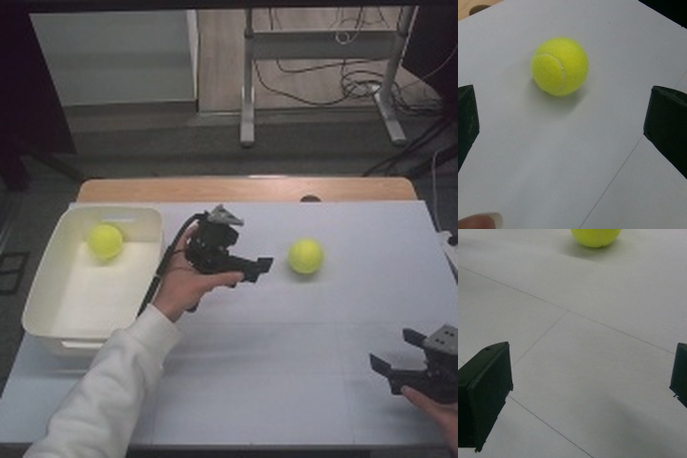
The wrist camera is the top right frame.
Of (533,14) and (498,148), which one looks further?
(533,14)

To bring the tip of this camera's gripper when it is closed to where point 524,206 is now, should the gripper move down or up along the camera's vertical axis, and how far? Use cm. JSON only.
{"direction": "down", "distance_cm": 9.0}

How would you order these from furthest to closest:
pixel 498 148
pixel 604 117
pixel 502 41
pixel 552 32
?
pixel 552 32
pixel 502 41
pixel 604 117
pixel 498 148

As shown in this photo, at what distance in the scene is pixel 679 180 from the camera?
24.7 cm

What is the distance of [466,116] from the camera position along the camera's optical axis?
85 mm

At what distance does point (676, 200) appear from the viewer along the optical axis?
23.4 centimetres

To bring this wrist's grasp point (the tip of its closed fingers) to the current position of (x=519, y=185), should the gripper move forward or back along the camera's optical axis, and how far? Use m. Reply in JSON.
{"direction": "forward", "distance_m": 0.089}

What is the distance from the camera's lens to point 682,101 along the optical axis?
0.09 m

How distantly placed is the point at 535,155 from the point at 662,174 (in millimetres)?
145

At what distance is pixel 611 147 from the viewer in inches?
9.65

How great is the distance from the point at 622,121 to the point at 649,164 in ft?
0.19

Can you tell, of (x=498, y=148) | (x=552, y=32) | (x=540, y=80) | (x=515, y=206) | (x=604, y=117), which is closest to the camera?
(x=515, y=206)

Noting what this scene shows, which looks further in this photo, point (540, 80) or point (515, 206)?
point (540, 80)

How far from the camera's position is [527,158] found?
21.2 centimetres

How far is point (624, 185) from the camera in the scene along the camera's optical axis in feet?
0.74

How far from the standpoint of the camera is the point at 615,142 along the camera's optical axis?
25.0 cm

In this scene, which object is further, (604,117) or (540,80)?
(604,117)

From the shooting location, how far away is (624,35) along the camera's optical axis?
1.190ft

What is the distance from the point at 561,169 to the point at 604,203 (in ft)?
0.18

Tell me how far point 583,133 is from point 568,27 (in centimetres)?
19.1

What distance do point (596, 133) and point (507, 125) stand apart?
0.343ft

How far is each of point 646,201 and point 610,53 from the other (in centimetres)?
21.6

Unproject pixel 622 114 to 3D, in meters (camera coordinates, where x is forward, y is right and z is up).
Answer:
(0.274, 0.063, 0.001)

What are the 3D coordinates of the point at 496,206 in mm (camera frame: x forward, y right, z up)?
(182, -69, -84)

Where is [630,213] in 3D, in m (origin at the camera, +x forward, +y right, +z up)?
(0.213, 0.057, -0.099)

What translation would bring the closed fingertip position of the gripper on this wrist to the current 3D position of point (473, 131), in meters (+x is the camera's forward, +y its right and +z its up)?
(-0.016, -0.038, -0.012)

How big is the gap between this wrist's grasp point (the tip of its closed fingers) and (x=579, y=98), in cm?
16.3
